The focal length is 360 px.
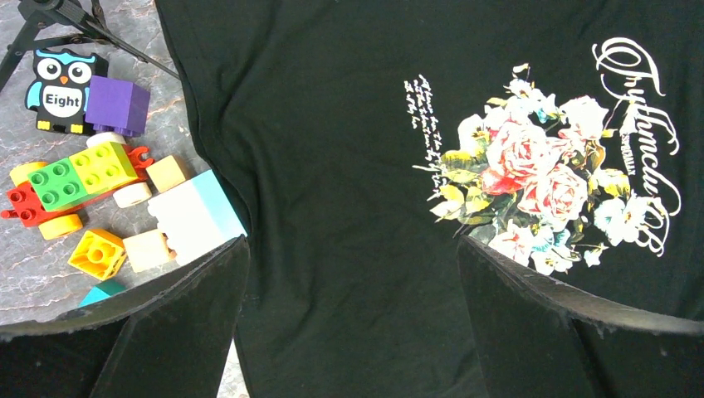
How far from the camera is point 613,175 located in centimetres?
37.6

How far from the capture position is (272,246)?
1.073 feet

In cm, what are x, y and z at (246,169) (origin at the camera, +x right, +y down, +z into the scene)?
(-10.2, -2.8, 32.6)

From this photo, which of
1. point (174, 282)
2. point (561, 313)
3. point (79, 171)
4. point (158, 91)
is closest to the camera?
point (561, 313)

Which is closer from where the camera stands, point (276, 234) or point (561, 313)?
point (561, 313)

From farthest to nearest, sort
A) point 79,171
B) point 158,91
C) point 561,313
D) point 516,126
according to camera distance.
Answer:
1. point 516,126
2. point 158,91
3. point 79,171
4. point 561,313

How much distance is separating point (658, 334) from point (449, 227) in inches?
12.12

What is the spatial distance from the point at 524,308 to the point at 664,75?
1.435 feet

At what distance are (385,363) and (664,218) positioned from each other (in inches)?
13.34

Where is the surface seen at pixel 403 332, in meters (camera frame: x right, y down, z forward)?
(0.044, 0.130, 0.351)

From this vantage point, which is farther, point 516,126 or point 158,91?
point 516,126

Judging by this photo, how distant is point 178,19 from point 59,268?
0.245m

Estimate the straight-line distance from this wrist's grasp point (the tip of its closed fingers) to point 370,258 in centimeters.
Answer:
20.0

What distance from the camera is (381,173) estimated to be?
1.130 feet

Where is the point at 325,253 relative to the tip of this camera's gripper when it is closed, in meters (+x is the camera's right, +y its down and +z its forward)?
(-0.028, 0.032, 0.189)

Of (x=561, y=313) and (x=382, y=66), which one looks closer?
(x=561, y=313)

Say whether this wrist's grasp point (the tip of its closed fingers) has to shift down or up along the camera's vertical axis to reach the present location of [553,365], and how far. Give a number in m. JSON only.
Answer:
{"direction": "down", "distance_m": 0.018}

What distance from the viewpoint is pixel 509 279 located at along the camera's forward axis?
9.9cm

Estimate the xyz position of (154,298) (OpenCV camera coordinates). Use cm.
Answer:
(-4.8, 2.3, 8.5)

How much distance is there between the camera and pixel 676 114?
38.4 centimetres

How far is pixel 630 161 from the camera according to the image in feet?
1.243

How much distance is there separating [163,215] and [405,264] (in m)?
0.221

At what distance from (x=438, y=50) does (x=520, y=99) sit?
3.84 inches

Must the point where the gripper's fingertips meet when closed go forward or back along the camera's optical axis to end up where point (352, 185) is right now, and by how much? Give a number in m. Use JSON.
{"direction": "forward", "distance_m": 0.191}

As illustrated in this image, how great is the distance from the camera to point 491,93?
14.06 inches

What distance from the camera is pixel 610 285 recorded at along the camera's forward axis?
14.95 inches

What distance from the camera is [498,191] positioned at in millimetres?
361
